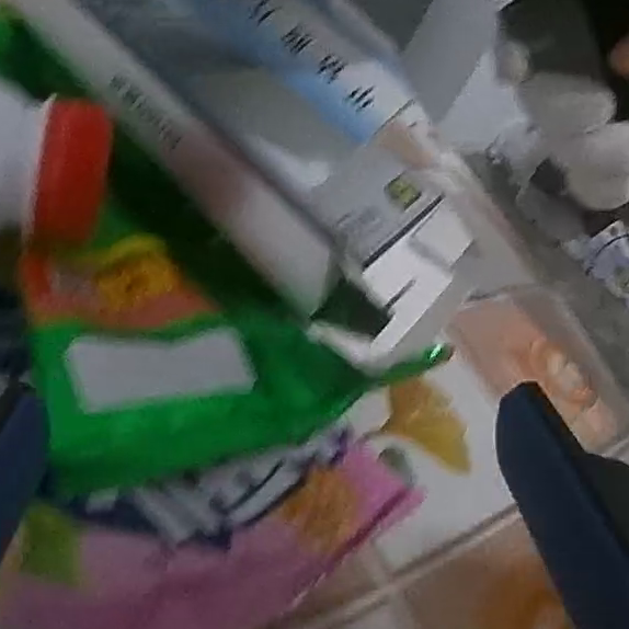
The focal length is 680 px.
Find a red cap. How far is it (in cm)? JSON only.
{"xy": [78, 130], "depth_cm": 17.6}
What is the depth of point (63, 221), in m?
0.177
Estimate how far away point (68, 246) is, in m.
0.191
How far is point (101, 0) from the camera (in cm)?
24.3
